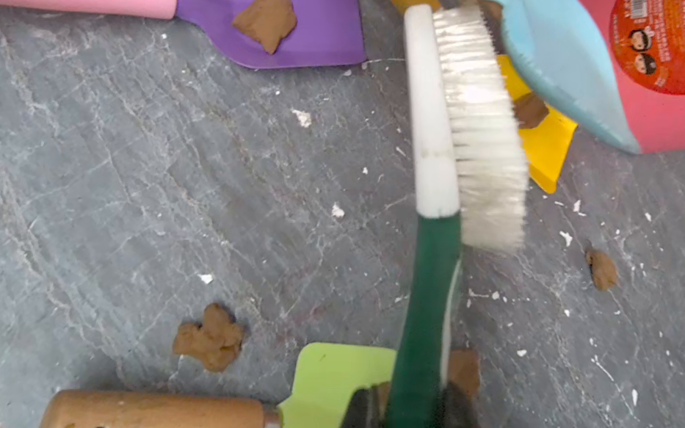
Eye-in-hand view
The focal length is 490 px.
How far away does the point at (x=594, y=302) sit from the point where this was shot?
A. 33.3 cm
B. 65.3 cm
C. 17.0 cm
A.
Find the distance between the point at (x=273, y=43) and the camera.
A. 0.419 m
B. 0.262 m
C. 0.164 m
B.
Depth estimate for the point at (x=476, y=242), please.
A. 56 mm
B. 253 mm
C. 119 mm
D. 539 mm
C.
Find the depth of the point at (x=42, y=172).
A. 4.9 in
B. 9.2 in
B.
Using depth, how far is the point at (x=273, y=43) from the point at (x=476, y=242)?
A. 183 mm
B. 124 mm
A.
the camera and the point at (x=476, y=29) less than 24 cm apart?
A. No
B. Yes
B.
